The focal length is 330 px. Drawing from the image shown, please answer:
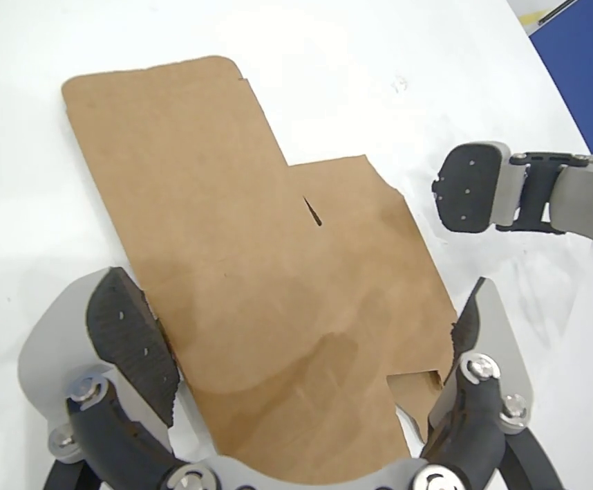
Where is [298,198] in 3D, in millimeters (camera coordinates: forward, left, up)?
(171, -1, 24)

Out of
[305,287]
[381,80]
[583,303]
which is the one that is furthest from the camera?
[583,303]

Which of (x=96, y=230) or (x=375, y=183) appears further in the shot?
(x=375, y=183)

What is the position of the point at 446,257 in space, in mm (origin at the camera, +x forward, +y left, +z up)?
(237, -110, -9)

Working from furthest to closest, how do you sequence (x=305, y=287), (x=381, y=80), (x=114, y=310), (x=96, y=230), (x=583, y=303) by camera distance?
1. (x=583, y=303)
2. (x=381, y=80)
3. (x=305, y=287)
4. (x=96, y=230)
5. (x=114, y=310)

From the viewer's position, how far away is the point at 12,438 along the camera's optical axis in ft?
0.321

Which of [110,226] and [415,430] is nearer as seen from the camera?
[110,226]

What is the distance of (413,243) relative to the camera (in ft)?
0.655

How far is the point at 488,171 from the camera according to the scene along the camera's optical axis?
0.197 metres

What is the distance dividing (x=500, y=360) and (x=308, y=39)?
0.760 ft

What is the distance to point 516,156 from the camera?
19.1 cm

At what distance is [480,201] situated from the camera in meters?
0.206

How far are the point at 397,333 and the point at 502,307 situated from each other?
0.076 metres

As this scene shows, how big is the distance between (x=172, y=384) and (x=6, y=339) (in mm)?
56

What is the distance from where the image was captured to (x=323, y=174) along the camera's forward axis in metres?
0.185

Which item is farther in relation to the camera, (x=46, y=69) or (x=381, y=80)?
(x=381, y=80)

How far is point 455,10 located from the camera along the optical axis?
0.384m

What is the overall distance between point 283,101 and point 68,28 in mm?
107

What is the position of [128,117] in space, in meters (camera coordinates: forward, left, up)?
(0.149, 0.072, 0.055)

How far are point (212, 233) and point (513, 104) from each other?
0.420m

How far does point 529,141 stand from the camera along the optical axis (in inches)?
15.13

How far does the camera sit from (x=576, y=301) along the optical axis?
1.097ft

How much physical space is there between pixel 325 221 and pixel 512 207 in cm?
11.9
